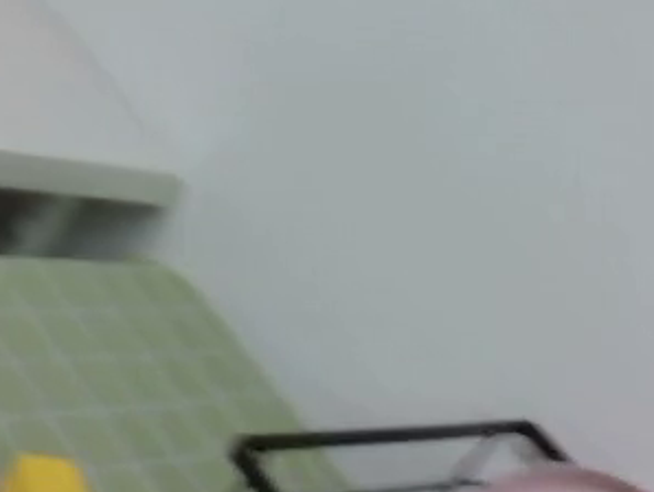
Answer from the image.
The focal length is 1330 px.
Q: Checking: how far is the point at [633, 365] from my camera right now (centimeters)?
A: 85.4 cm.
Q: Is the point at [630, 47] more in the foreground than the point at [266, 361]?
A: Yes.
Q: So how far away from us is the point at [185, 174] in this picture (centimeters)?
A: 110.7 cm.
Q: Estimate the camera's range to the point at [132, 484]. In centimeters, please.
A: 76.5 cm.
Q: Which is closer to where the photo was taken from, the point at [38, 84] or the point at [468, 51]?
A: The point at [468, 51].
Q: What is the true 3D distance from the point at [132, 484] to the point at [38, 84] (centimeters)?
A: 43.4 cm.
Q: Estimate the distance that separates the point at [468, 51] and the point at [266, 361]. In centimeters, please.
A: 27.9 cm.
